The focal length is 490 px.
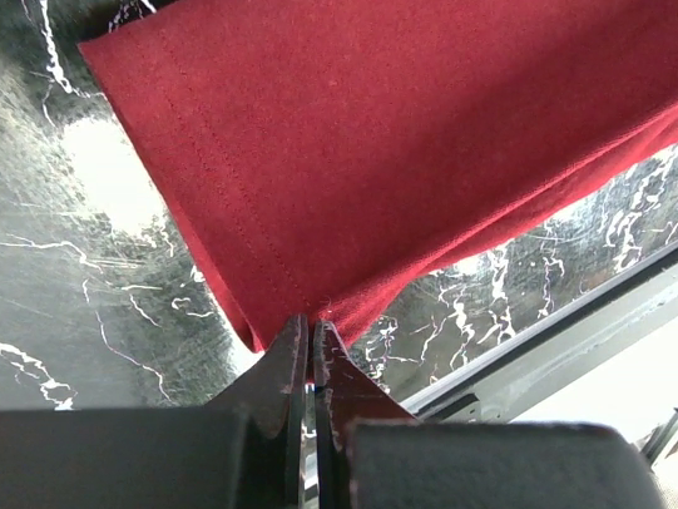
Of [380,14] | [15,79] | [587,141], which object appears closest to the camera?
[15,79]

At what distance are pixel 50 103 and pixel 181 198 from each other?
0.171 feet

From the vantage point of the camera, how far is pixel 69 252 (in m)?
0.190

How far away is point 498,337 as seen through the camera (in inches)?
15.89

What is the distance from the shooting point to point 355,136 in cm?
17.9

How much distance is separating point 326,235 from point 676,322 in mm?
570

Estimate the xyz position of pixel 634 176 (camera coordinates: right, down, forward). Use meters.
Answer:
(0.206, -0.055, 0.349)

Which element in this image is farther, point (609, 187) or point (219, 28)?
point (609, 187)

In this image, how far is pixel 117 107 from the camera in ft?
0.507

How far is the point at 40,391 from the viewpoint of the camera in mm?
224

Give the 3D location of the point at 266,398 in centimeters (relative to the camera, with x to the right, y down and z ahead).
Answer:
(-1.3, 2.5, 8.4)

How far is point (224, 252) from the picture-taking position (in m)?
0.168

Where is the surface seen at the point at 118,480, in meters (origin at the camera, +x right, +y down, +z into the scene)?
(-0.014, 0.014, 0.030)

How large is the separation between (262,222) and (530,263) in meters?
0.249

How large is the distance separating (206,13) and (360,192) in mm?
78

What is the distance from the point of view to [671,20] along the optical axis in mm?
219

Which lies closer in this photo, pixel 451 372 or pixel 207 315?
pixel 207 315

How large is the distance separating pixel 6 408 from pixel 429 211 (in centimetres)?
21.3

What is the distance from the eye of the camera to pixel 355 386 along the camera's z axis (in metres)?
0.091

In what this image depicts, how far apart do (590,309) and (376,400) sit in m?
0.432

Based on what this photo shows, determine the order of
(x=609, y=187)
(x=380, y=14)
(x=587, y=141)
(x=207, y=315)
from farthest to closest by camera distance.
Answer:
1. (x=609, y=187)
2. (x=207, y=315)
3. (x=587, y=141)
4. (x=380, y=14)

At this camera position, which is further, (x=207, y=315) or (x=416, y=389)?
(x=416, y=389)

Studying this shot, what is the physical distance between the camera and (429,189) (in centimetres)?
18.8
